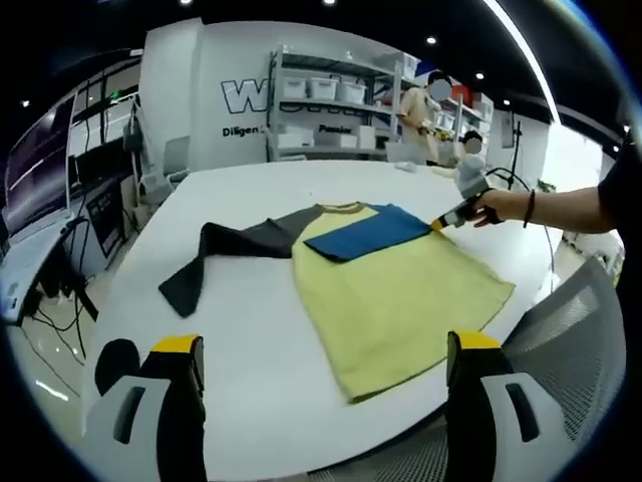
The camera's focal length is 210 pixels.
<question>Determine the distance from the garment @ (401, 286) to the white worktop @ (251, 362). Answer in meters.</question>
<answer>0.225 m</answer>
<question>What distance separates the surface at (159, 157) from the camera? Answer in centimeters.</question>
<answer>166.3 cm</answer>
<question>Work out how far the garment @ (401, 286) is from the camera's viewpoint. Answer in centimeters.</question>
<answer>29.4 cm</answer>
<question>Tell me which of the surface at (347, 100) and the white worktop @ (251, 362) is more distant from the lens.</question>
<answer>the surface at (347, 100)</answer>
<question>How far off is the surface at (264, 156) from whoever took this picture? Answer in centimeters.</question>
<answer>251.7 cm</answer>
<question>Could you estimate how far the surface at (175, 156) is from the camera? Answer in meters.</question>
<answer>1.606 m</answer>
